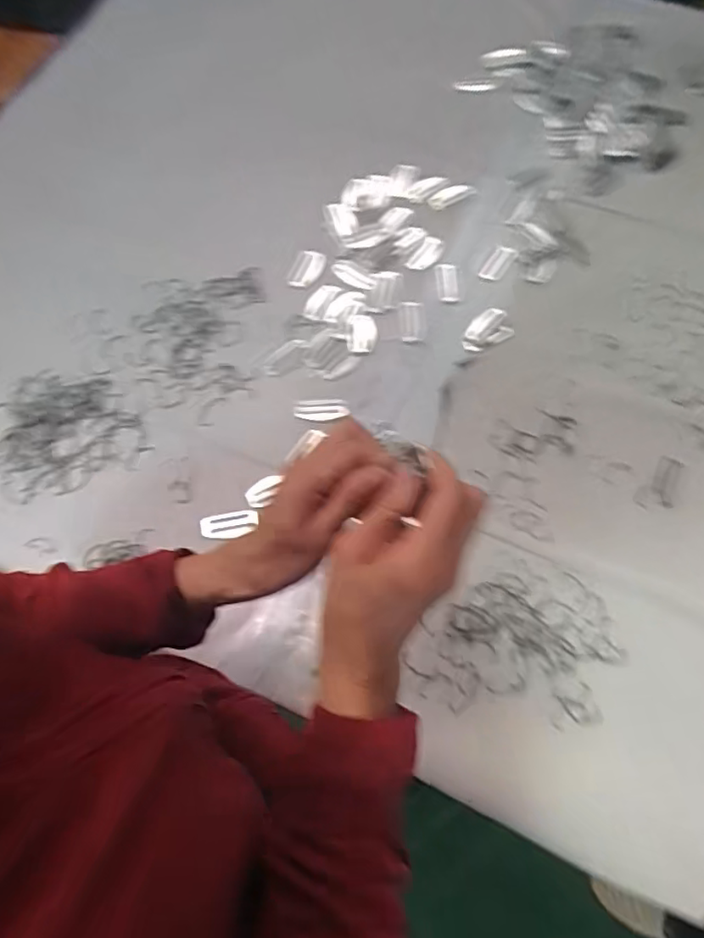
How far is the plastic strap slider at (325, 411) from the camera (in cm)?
72.6
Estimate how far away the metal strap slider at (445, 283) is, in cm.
78.8
